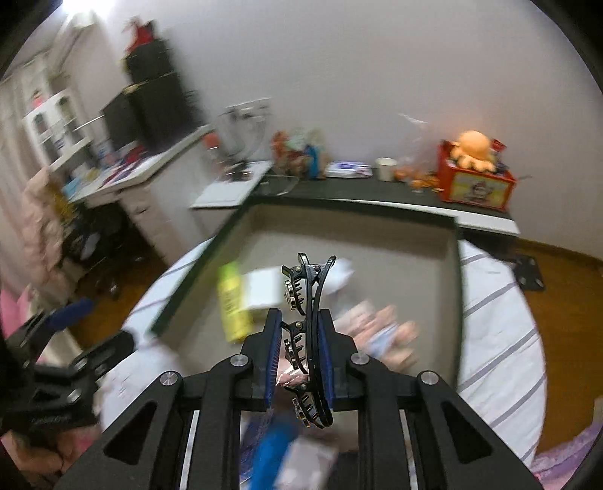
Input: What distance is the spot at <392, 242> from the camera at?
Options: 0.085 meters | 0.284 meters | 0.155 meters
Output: 0.284 meters
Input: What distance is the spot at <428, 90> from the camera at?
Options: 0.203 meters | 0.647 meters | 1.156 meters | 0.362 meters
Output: 0.647 meters
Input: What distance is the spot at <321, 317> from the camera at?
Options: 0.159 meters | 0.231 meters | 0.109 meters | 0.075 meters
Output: 0.109 meters
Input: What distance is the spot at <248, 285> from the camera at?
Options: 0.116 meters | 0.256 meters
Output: 0.256 meters
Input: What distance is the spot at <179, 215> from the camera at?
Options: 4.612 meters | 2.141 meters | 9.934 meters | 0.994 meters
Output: 0.994 meters
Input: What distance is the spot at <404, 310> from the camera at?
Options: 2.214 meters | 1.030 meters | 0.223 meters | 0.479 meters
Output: 0.223 meters
